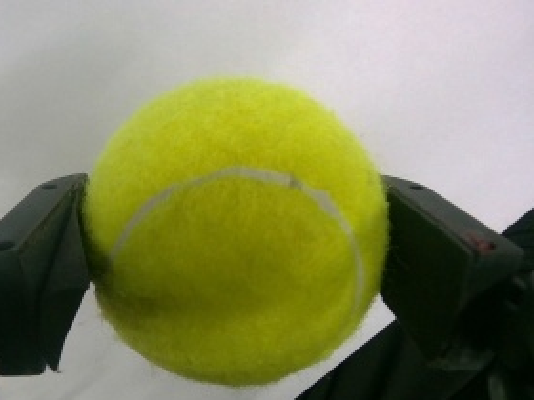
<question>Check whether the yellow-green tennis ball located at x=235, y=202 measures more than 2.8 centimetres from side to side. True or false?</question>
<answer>True.</answer>
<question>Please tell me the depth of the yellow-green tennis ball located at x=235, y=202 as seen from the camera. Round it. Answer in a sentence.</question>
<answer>From the look of it, the yellow-green tennis ball located at x=235, y=202 is 8 centimetres from the camera.</answer>
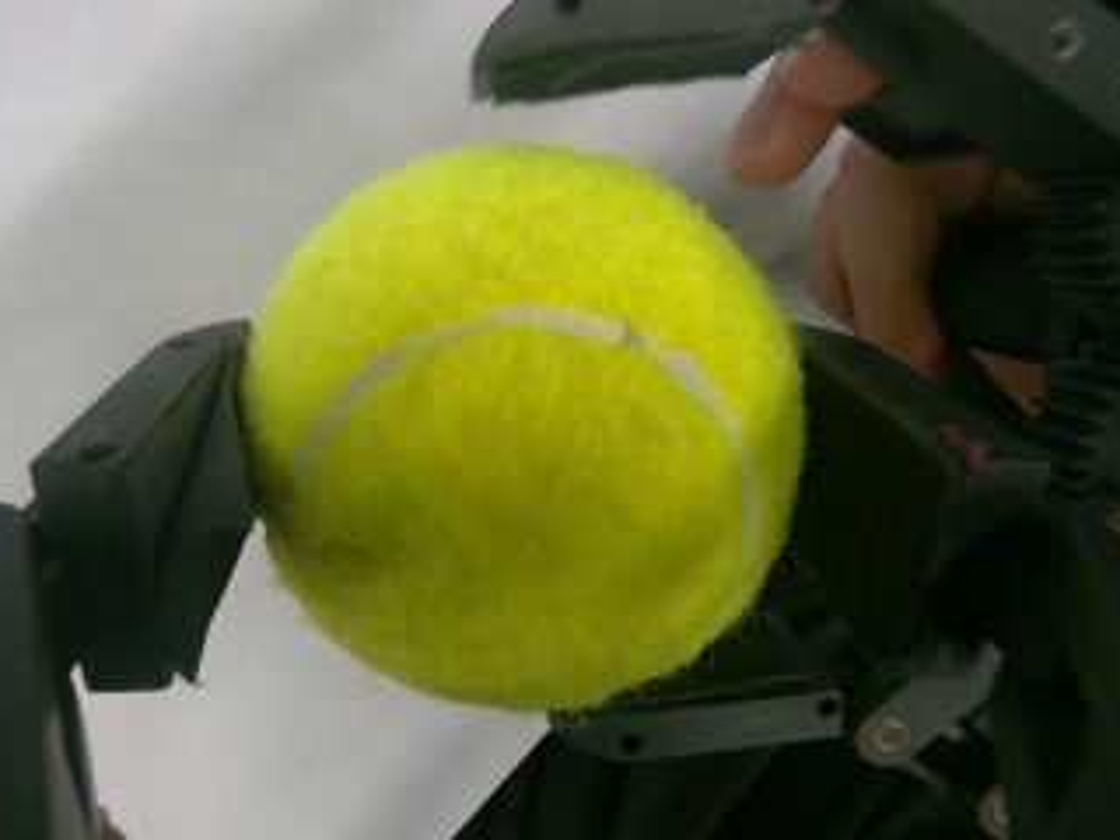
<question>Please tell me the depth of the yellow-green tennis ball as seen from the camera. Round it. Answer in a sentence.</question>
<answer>From the look of it, the yellow-green tennis ball is 8 centimetres from the camera.</answer>
